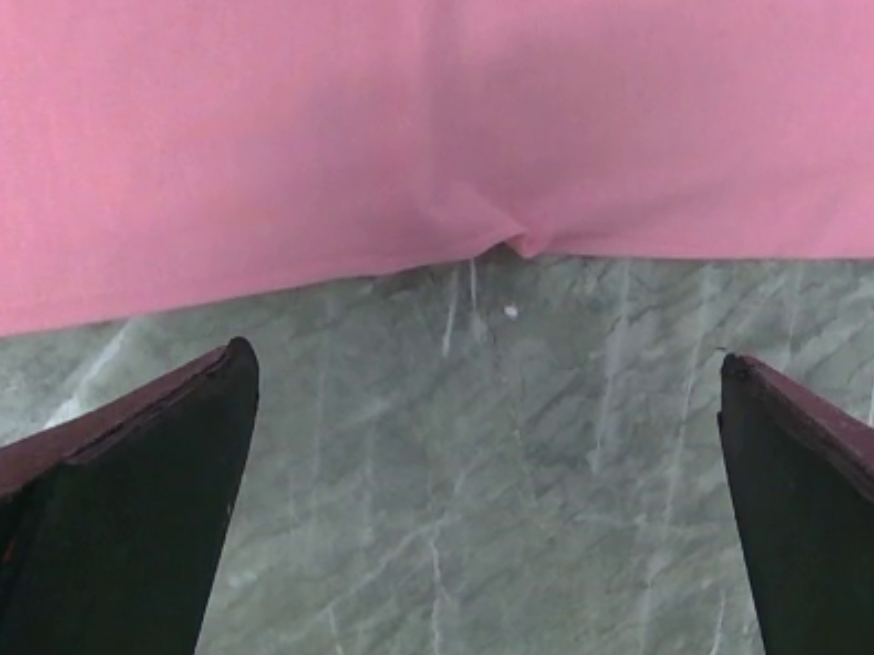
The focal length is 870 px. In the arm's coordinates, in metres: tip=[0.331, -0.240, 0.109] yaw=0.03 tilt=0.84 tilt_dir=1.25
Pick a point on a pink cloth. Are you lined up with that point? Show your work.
Pink cloth: at (200, 16)
Going straight down, the gripper lands at: (374, 294)
Offset right in the picture ≈ -0.043 m
Offset up in the picture ≈ 0.071 m
Picture right, in the arm's axes = (cos(yaw), sin(yaw)) = (cos(0.03), sin(0.03)) = (1.000, 0.030)
Picture up, in the arm's axes = (-sin(yaw), cos(yaw)) = (-0.030, 1.000)
Move = offset right × picture right + offset up × picture up = -0.043 × (1.000, 0.030) + 0.071 × (-0.030, 1.000) = (-0.045, 0.070) m
Goal = tip + move = (0.331, -0.240) + (-0.045, 0.070) = (0.286, -0.170) m
Distance to move = √((-0.045)² + 0.070²) = 0.083 m
Lined up (within 0.02 m)? 0.083 ≥ 0.02, so no
